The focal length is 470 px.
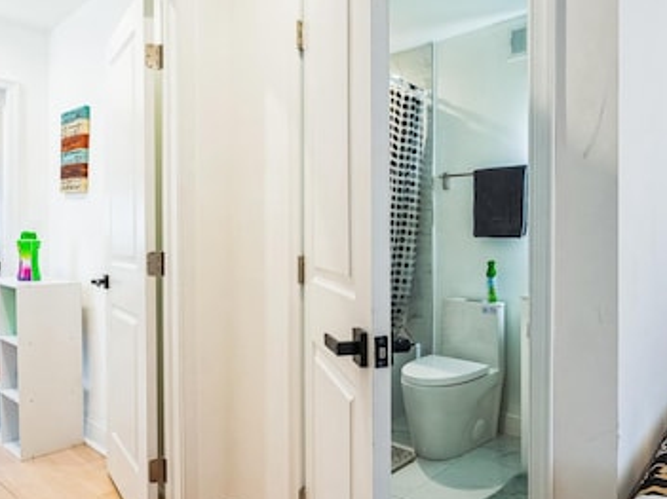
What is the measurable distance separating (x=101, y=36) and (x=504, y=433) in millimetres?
3244

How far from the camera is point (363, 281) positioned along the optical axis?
951mm

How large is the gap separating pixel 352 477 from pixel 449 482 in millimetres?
1397

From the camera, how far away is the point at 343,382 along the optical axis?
3.59 ft

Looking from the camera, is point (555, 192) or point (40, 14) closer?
point (555, 192)

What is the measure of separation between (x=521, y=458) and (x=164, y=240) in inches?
77.0

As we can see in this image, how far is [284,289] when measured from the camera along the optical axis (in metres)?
1.66

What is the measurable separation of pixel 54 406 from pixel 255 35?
2.29 meters

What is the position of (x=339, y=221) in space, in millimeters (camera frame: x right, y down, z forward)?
(22, -69, 1119)

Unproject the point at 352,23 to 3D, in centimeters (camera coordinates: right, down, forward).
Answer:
(5, -49, 100)

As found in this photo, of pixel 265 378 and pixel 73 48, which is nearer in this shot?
pixel 265 378

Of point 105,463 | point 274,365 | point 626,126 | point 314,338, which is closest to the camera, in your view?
point 626,126

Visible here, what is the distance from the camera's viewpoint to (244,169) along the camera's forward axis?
1.84 m

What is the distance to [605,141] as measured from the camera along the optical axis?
0.86 metres

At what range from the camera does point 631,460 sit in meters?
0.95

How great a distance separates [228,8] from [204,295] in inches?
44.0

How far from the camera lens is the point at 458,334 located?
274 centimetres

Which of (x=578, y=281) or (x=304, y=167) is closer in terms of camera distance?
(x=578, y=281)

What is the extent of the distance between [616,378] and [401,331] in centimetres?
200

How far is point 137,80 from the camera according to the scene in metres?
1.95

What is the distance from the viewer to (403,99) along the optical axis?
280 cm

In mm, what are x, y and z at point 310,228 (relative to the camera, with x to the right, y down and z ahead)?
(-58, -64, 1431)

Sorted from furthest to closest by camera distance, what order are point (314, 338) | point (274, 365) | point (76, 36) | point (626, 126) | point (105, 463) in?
point (76, 36) > point (105, 463) > point (274, 365) > point (314, 338) > point (626, 126)
